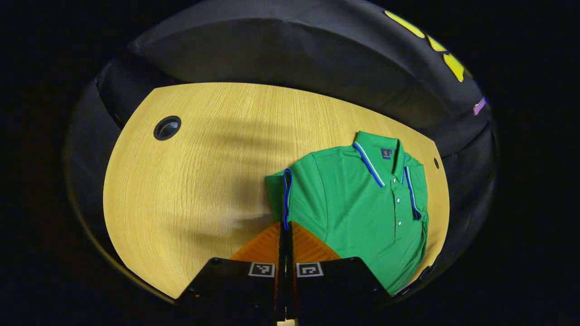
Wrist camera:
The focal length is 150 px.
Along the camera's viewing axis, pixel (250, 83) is 252 mm out.
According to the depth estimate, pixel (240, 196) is 166 mm from the camera.
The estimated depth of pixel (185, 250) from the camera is 115 mm.
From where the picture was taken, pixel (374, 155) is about 237 mm away.
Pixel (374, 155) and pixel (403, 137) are 204 mm apart.
